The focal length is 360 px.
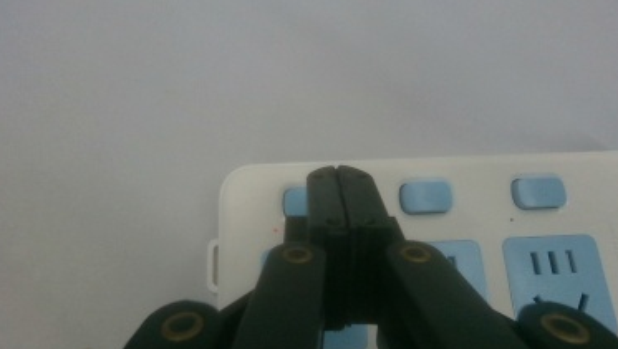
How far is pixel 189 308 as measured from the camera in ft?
0.198

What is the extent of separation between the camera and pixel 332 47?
7.10 inches

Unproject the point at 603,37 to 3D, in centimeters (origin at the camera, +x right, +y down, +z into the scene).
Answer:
(15.4, -7.2, 18.8)

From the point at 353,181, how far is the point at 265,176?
1.68 inches

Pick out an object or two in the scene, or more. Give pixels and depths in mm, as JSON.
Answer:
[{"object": "strip", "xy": [469, 222], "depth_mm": 129}]

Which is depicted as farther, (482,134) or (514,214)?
(482,134)

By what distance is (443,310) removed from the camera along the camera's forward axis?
0.188 feet

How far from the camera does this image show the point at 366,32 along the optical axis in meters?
0.184

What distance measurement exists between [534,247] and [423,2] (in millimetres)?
134

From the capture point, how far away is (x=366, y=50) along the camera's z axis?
0.593ft

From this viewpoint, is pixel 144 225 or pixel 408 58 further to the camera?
pixel 408 58

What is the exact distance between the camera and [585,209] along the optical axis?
5.21 inches

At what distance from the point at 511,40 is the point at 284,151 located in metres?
0.131

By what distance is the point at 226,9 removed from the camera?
0.184 meters

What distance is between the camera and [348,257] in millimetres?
80

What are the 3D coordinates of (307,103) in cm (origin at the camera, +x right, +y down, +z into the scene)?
(-0.1, -3.4, 17.2)

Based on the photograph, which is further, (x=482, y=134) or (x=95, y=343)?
(x=482, y=134)

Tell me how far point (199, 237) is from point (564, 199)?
0.467 feet
